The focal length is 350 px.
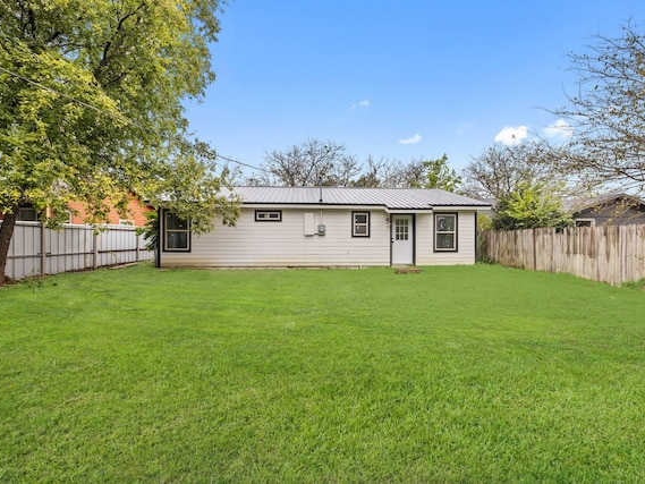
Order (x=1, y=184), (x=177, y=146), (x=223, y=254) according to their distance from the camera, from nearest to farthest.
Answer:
1. (x=1, y=184)
2. (x=177, y=146)
3. (x=223, y=254)

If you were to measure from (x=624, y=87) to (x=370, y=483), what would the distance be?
633 cm

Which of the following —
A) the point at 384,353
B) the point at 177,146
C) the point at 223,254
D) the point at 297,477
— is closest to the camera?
the point at 297,477

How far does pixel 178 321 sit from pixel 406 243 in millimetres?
9886

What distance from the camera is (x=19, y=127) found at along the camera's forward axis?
6107mm

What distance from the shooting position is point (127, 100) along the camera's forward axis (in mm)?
8058

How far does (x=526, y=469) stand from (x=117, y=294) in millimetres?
7049

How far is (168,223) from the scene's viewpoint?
12.0 meters

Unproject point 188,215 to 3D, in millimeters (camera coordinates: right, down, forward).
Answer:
(-3909, -761, 10221)

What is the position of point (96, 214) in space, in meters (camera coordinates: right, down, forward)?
(-5.08, -0.61, 7.85)

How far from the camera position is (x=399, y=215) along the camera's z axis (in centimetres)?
1303

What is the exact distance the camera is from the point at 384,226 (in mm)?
12863

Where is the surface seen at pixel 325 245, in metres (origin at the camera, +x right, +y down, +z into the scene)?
(0.12, 0.12, 12.60)

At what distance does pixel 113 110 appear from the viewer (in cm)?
699

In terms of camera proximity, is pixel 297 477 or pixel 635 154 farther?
pixel 635 154

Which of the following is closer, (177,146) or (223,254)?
(177,146)

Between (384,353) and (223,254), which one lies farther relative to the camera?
(223,254)

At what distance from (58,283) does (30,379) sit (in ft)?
21.0

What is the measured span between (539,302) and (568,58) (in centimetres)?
398

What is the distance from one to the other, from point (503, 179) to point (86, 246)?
87.0ft

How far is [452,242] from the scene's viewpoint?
1321 centimetres

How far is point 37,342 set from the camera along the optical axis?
3.60 metres

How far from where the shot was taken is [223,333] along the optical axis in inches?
159
